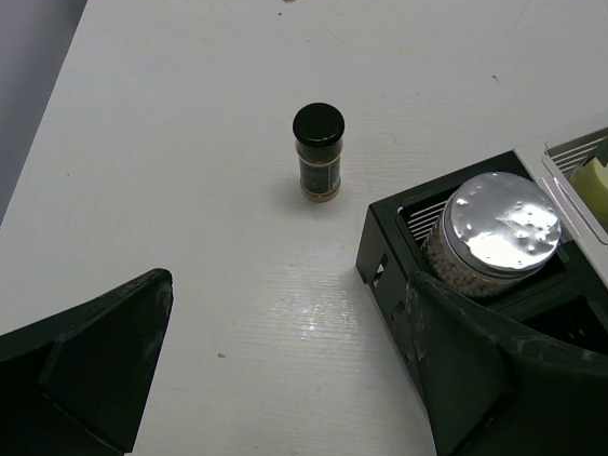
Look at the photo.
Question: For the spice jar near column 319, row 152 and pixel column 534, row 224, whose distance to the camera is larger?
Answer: spice jar near column 319, row 152

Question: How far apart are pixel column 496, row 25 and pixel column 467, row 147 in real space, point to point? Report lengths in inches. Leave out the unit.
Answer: 7.0

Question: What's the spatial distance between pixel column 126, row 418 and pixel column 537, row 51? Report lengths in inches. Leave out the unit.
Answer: 21.5

